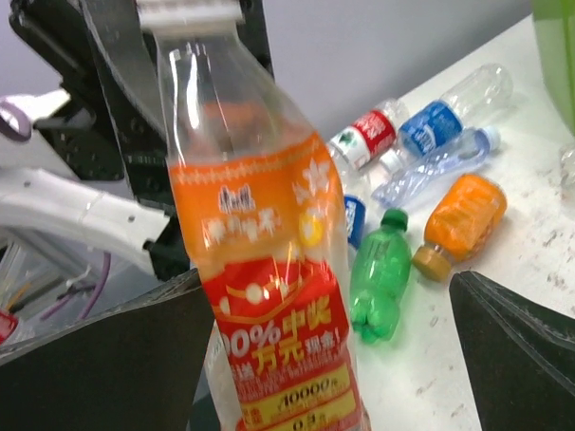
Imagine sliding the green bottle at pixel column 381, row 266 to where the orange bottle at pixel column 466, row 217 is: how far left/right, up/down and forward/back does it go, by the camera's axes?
87 mm right / 50 mm up / 3 mm back

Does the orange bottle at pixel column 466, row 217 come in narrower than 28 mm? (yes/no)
no

